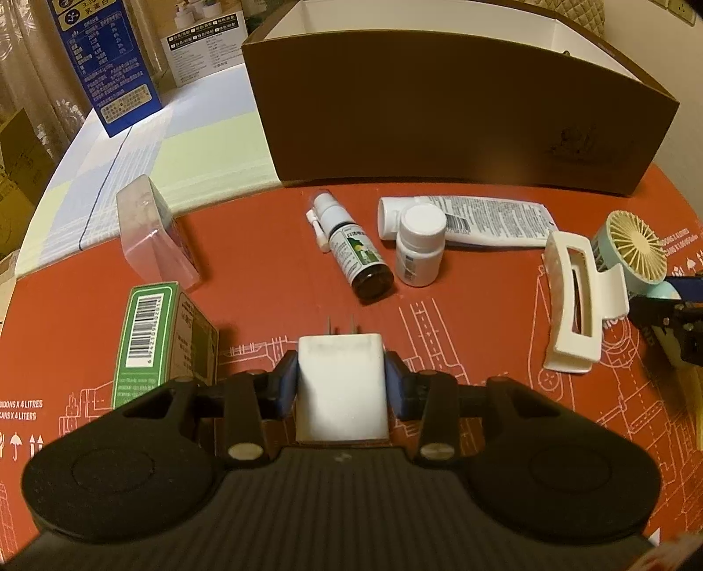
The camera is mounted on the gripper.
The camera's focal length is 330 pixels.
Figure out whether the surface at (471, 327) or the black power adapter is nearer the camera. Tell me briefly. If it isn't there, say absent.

absent

what depth is the white plug adapter at
Answer in a sentence. If it isn't there, say absent.

From where the picture was taken, the white plug adapter is about 0.131m away.

Estimate the true distance between the white tube at (479, 219) and the surface at (470, 164). Answer in a sentence. If it isn't there, say absent.

Measured in 3D, the distance from the white tube at (479, 219) to the surface at (470, 164) is 0.051m.

Find the distance between the white pill bottle and the camera. Answer in a sentence. If it isn't there, say absent.

The camera's distance to the white pill bottle comes out to 0.165m.

